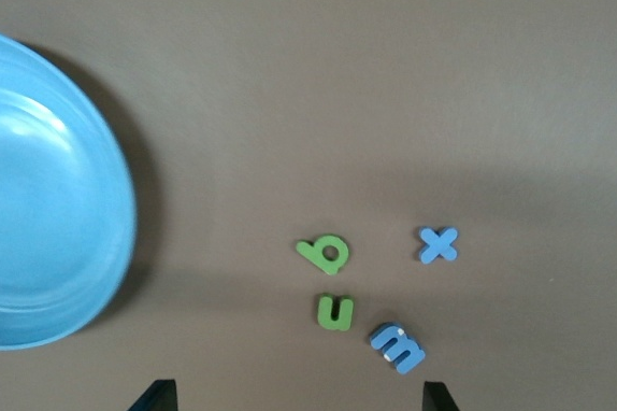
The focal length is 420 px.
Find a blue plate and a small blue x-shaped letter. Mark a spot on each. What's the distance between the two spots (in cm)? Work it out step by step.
Blue plate: at (56, 192), depth ≈ 27.0 cm
Small blue x-shaped letter: at (438, 247), depth ≈ 27.6 cm
Difference across the image ≈ 25.3 cm
Depth difference = 27.6 − 27.0 = 0.6 cm
Straight-line distance = √(difference across the image² + depth difference²) = √(25.3² + 0.6²) = 25.3 cm
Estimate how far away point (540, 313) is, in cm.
29.5
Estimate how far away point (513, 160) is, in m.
0.27
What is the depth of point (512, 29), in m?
0.25
